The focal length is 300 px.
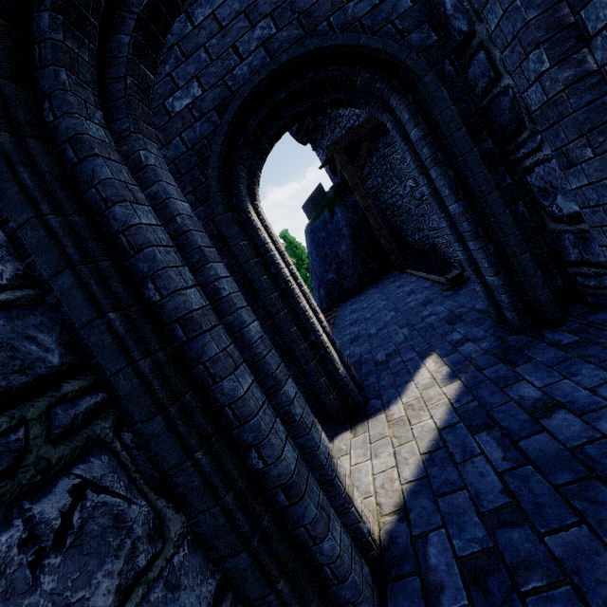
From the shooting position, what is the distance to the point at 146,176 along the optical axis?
154cm

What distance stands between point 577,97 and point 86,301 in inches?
80.0

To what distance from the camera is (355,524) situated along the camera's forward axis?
167 cm

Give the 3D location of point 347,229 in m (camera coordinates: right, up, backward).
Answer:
(1.74, 2.94, -11.97)

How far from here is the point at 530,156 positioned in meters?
2.52

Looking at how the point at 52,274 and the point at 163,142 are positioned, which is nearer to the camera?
the point at 52,274

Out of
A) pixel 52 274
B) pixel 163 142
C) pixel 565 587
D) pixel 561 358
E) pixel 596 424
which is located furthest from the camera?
pixel 163 142

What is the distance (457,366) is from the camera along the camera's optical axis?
2984mm

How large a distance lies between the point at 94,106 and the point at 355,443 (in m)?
2.87

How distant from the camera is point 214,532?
112 centimetres

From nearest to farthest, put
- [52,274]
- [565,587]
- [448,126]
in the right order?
[52,274], [565,587], [448,126]

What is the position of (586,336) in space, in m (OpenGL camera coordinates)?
(2.22, -0.26, -2.38)

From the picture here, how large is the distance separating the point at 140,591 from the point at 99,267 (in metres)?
1.24

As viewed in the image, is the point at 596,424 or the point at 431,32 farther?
the point at 431,32

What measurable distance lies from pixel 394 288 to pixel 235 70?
22.6 ft

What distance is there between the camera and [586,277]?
2654mm

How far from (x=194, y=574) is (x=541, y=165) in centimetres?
354

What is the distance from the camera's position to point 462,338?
11.5ft

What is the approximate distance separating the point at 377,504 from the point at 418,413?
35.4 inches

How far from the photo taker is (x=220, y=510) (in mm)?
1114

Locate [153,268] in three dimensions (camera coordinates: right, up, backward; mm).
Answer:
(-609, 140, -1229)

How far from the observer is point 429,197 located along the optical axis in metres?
3.29

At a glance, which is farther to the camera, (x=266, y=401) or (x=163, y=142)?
(x=163, y=142)
